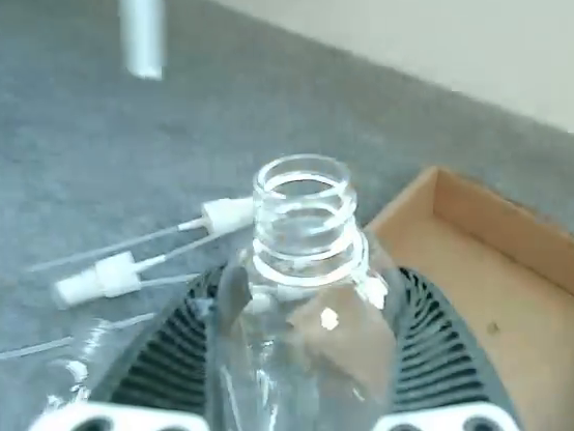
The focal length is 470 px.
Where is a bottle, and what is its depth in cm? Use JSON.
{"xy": [309, 335], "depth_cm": 10.2}
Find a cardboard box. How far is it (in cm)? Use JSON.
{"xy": [557, 312], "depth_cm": 28.3}
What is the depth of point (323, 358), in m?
0.10
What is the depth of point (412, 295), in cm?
10.7
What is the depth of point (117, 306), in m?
0.26
